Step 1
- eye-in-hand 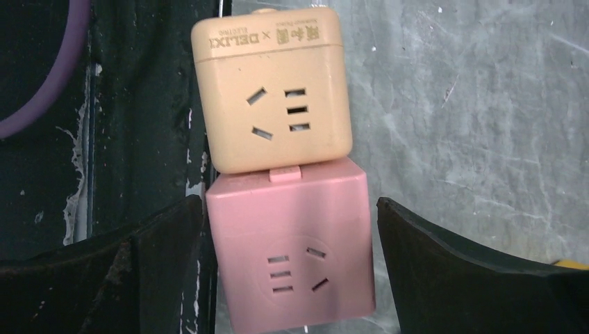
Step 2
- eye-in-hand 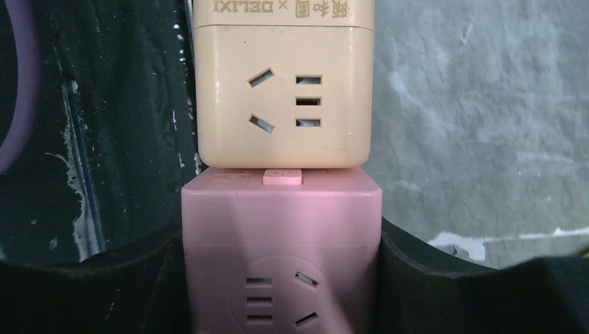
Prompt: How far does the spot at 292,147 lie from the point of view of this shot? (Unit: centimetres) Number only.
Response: 9.1

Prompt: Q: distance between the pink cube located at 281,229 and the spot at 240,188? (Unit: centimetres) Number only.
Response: 1.6

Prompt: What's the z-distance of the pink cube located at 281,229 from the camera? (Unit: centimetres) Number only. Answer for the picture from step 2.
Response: 8.4

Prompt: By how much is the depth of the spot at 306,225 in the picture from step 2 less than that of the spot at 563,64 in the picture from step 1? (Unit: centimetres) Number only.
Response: 9.4

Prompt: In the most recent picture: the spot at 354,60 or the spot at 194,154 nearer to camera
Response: spot at 354,60

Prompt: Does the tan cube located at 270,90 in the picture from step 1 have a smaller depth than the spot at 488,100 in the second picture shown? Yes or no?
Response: Yes.

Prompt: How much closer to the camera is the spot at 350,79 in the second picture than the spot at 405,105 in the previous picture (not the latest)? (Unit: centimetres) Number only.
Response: 8.5

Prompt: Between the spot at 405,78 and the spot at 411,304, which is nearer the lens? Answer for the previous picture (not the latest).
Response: spot at 411,304

